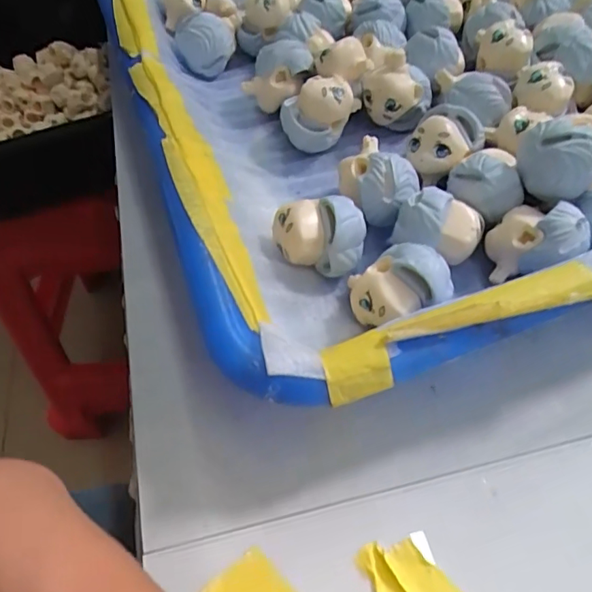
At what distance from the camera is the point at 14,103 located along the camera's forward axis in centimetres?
51.6

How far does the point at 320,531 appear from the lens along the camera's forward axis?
0.129 meters

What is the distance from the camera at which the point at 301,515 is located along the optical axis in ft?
0.427

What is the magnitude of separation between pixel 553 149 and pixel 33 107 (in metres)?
0.500

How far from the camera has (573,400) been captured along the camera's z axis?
14.8cm

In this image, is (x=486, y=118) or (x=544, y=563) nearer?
(x=544, y=563)

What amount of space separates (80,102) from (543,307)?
1.615ft

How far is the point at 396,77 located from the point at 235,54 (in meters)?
0.082

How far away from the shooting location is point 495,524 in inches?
5.08

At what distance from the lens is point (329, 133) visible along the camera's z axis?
195 mm

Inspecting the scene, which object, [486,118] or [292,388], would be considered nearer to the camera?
[292,388]

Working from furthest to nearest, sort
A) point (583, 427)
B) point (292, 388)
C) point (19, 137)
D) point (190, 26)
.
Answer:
point (19, 137) > point (190, 26) > point (583, 427) > point (292, 388)

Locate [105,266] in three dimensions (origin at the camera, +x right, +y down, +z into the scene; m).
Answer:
(-0.228, -0.035, 0.635)

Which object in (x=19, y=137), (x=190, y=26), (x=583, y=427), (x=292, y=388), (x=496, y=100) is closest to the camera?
(x=292, y=388)

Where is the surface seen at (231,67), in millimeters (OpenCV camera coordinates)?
(-29, -102, 236)

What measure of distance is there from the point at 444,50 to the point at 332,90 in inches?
1.93

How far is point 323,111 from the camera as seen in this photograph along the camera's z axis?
188mm

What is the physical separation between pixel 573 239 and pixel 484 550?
3.39 inches

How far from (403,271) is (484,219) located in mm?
40

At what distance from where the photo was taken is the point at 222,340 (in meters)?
0.130

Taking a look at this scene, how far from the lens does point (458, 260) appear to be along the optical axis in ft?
0.525

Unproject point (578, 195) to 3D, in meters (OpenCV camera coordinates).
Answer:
(0.086, -0.031, 0.161)

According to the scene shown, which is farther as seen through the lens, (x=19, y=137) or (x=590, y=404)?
(x=19, y=137)
